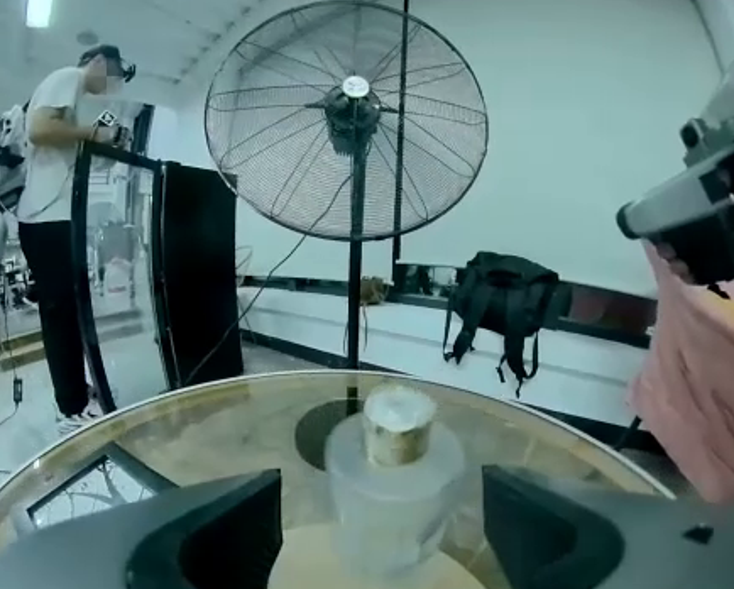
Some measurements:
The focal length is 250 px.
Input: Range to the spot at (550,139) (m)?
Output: 1.001
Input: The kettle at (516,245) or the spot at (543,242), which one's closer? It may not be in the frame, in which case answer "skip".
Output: skip
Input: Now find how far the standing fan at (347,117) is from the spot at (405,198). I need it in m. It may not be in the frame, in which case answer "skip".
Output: 0.285
